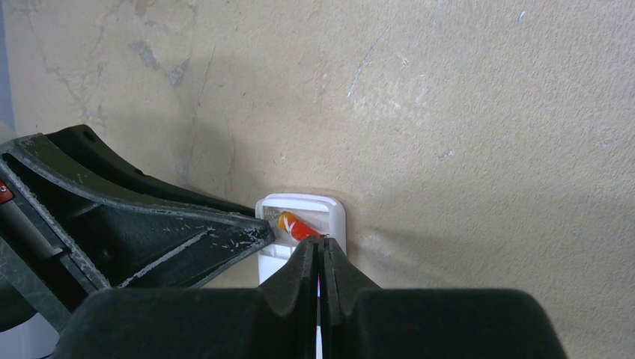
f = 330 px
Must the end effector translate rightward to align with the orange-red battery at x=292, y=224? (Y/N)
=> N
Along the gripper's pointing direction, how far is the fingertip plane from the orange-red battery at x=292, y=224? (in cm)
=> 2.2 centimeters
